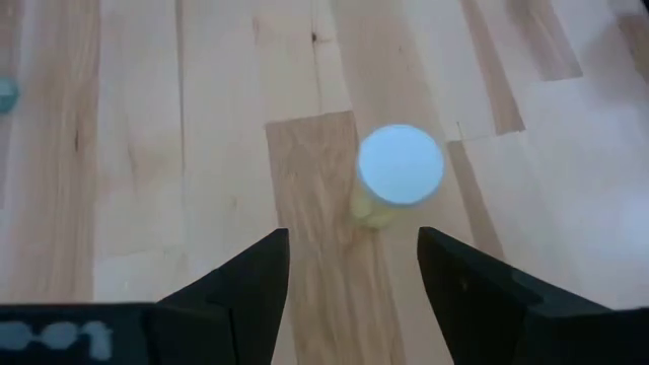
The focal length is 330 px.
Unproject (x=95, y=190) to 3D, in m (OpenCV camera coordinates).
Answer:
(-0.115, 0.002, 0.162)

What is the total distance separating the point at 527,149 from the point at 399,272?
0.305 feet

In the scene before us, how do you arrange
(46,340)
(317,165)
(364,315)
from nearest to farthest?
(46,340) → (364,315) → (317,165)

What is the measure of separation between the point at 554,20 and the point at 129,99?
0.809ft

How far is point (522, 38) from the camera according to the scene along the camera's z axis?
0.187 metres

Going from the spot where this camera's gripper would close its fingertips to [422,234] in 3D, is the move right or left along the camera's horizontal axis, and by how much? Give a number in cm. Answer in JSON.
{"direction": "right", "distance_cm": 2.0}

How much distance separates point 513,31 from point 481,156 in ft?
0.274

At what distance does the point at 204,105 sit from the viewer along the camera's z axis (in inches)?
6.90

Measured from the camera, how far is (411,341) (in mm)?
142

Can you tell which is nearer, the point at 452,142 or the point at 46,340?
the point at 46,340

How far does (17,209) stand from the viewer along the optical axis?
15.9cm

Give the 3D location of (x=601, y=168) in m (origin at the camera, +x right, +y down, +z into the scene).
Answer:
(0.139, -0.009, 0.165)

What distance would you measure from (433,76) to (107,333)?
0.601 ft

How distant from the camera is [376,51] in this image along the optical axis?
7.28 inches

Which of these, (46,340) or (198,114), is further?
(198,114)

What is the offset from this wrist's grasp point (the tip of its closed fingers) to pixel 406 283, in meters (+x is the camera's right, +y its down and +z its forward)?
(0.026, 0.025, 0.039)

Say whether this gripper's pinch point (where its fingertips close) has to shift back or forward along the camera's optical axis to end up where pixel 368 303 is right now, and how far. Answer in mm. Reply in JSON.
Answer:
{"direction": "forward", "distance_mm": 37}

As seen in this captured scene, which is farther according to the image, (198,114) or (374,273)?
(198,114)

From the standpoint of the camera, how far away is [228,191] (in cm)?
16.1

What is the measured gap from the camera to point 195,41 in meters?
0.187

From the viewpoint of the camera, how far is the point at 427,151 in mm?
103

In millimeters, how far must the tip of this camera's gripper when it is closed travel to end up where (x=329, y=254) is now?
46

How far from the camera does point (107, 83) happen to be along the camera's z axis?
0.180 metres

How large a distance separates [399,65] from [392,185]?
10.7 centimetres

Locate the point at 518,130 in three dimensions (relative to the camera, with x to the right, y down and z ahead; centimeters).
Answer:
(10.0, -2.9, 17.1)

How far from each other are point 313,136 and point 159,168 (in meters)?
0.080

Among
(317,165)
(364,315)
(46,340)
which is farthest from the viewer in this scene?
(317,165)
